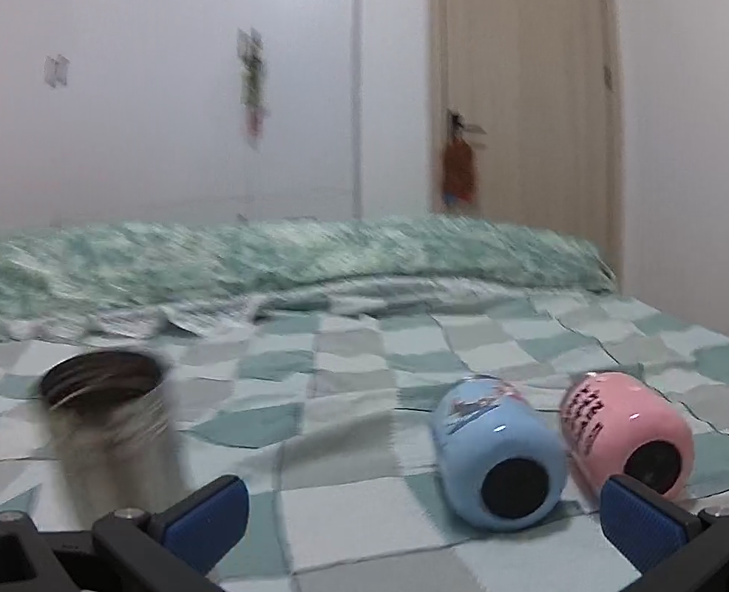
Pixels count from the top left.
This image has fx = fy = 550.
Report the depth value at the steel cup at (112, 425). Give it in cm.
19.8 centimeters.

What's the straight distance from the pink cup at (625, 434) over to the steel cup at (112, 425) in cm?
29.7 centimeters.

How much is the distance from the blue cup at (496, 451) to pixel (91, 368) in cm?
22.8 centimeters.

